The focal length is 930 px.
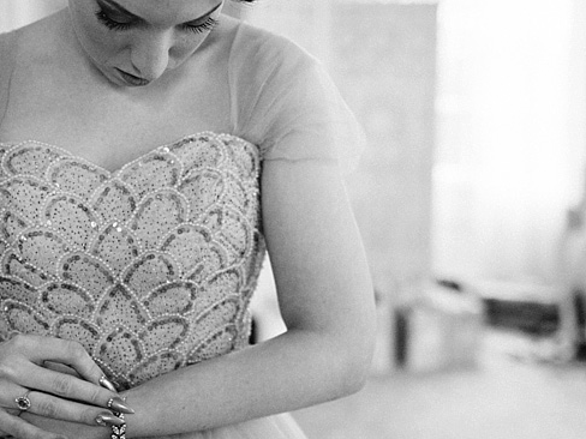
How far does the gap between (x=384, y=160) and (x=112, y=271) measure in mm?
3622

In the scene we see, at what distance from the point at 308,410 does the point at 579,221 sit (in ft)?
6.12

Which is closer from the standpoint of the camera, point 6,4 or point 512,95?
point 6,4

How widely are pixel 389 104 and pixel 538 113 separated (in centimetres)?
138

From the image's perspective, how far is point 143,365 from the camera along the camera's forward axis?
3.35ft

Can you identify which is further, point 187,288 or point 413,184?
point 413,184

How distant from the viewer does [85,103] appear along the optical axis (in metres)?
1.03

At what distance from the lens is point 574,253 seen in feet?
15.2

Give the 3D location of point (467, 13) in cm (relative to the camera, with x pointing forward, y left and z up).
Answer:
(557, -105, 124)

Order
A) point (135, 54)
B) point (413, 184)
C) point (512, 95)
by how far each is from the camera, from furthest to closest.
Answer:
point (512, 95) > point (413, 184) > point (135, 54)

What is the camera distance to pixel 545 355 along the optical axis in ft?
15.1

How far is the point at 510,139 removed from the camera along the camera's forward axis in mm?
5556

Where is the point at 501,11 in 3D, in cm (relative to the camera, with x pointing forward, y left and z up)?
(548, -124, 124)

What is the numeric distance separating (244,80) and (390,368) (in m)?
3.56

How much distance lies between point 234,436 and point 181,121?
1.19ft

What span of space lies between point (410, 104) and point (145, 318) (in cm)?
362

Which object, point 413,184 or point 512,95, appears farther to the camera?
point 512,95

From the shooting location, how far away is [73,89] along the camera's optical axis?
1.04 meters

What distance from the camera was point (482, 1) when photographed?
18.1ft

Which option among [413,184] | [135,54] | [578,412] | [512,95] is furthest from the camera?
[512,95]

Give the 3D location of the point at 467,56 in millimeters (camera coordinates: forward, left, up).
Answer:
(5626, -1063, 989)

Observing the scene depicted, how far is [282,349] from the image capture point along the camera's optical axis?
934mm

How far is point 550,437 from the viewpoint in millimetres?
3556
